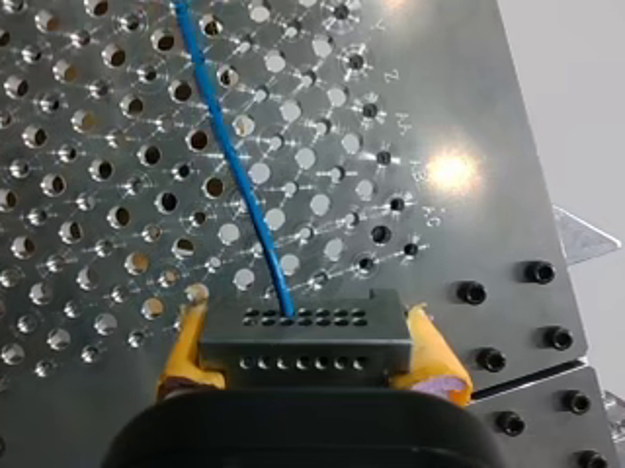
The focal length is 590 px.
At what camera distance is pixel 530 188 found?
24.8 cm

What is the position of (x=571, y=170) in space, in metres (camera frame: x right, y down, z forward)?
(0.116, -0.028, 0.269)

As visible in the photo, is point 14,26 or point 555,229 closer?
point 14,26

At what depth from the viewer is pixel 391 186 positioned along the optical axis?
24.3cm

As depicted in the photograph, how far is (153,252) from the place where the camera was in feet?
0.78

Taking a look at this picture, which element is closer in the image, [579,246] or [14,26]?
[14,26]

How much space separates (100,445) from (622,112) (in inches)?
10.55

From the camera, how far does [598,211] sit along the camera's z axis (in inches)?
10.77

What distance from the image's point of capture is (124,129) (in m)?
0.23

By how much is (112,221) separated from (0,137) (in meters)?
0.05

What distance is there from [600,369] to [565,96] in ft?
0.44

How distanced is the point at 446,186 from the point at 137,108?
0.13m

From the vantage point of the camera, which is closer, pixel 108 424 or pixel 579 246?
pixel 108 424

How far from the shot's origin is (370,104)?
24.0cm

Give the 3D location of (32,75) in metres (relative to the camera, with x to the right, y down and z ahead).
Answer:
(-0.109, -0.062, 0.229)

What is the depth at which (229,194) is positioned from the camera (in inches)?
9.37

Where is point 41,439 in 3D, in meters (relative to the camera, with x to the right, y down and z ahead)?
(-0.113, 0.086, 0.241)

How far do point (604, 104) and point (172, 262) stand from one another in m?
0.20

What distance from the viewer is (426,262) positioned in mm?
247

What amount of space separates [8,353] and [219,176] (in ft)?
0.37

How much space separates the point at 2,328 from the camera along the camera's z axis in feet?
0.77
